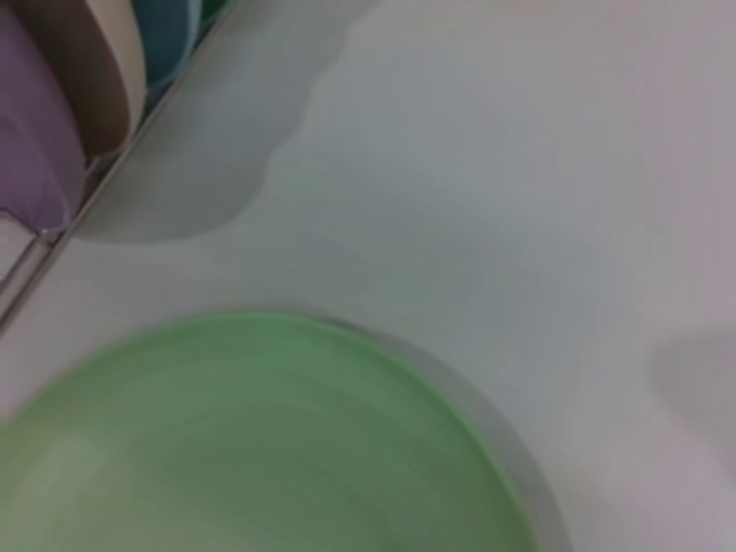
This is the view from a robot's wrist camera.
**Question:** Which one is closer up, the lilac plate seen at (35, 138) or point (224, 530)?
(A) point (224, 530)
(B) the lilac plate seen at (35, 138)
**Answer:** (B)

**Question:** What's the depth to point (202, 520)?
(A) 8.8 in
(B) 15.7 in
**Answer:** (A)

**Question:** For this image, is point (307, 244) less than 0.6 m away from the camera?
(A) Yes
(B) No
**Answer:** (A)

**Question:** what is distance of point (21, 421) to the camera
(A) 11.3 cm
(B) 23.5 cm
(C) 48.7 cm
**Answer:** (B)

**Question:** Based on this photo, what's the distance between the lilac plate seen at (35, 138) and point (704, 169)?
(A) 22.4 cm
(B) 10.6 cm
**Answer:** (A)

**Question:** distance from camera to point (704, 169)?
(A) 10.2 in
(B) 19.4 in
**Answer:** (A)

